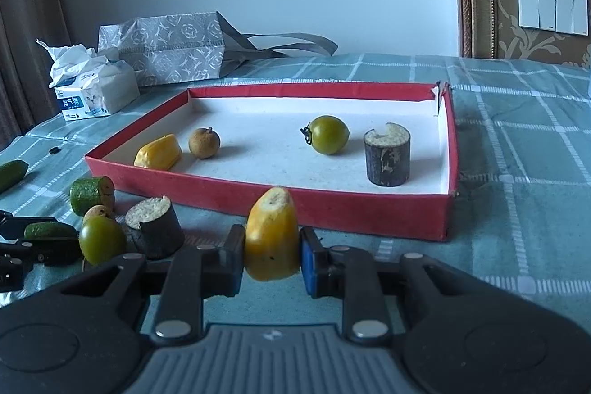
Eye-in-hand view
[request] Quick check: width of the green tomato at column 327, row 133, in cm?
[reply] 3.3
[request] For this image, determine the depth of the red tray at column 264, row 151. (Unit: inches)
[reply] 12.4
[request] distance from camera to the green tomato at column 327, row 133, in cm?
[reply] 27.8
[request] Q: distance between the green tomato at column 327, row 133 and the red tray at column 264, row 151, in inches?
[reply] 2.6
